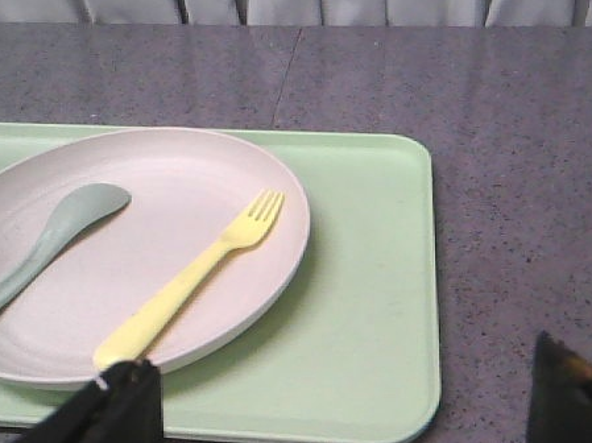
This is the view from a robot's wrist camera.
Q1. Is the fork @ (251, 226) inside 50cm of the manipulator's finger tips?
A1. yes

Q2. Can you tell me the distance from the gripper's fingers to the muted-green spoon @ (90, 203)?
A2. 35.3cm

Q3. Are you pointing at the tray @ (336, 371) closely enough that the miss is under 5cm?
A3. no

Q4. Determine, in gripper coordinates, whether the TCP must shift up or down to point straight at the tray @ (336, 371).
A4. down

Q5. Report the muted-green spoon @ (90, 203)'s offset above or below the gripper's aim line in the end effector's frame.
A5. down 6.6cm

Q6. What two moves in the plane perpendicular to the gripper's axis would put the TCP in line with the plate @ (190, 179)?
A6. left 10.5cm and down 6.4cm

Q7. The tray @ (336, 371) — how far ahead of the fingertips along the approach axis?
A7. 19.2cm

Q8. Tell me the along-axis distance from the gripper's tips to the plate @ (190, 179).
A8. 35.3cm

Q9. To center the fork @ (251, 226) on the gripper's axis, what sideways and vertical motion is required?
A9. left 5.5cm and down 7.7cm

